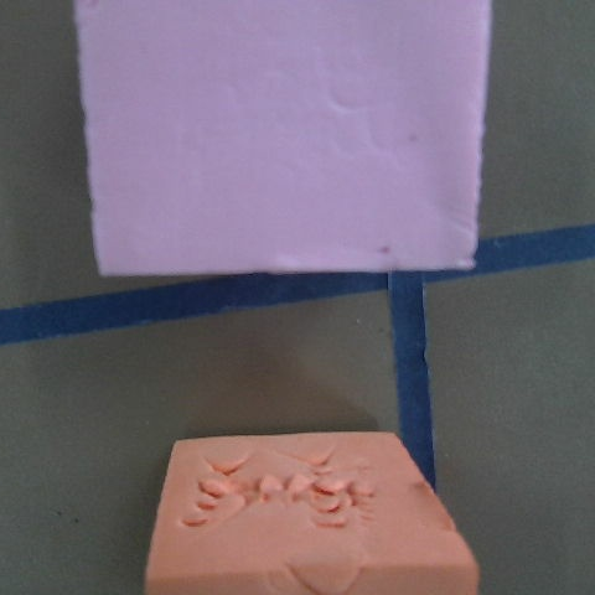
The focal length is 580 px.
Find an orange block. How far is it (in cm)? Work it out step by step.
Position in the image: (334, 513)
Opposite edges: (158, 513), (448, 513)
Size in pixels = 448 - 158 = 290 px
Real size ~ 5.9 cm
Depth = focal length * real size / size in pixels = 580 * 5.9 / 290 = 11.8 cm
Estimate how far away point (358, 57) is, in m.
0.09
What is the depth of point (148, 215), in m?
0.09
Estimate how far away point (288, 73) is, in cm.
8.8
